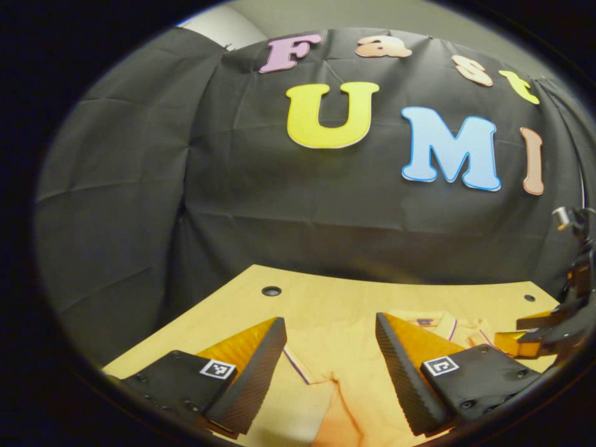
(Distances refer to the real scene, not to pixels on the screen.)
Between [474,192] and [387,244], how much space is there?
37.9 cm

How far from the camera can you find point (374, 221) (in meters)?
0.61

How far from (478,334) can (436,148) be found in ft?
2.14

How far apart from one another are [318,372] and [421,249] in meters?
0.53

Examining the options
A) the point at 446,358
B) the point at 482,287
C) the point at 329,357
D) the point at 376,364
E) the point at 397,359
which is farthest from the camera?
the point at 482,287

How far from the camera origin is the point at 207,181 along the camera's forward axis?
0.84 meters

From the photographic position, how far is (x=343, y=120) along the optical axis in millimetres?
640

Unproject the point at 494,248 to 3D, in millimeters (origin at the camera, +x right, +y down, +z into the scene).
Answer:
(678, 97, 432)

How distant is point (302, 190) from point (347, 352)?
57.8 centimetres

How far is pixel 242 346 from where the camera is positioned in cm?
9.6

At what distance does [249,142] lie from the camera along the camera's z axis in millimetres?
751

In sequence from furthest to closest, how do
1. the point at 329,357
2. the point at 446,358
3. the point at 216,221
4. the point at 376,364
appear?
the point at 216,221 → the point at 329,357 → the point at 376,364 → the point at 446,358

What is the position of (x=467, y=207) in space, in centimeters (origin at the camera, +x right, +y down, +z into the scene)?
(54.8, -6.5, 47.3)

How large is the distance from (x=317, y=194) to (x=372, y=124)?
1.158ft

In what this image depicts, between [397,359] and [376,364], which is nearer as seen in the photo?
[397,359]

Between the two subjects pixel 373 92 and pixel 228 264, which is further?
pixel 228 264

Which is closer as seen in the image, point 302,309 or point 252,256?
point 302,309

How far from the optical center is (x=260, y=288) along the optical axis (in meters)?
0.55

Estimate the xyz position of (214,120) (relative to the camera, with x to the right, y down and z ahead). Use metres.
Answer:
(-0.446, -0.587, 0.817)

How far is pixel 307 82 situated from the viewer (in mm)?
654

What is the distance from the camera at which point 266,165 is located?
2.406 feet

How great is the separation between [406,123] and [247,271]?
2.678 feet

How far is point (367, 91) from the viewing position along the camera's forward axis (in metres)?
0.58
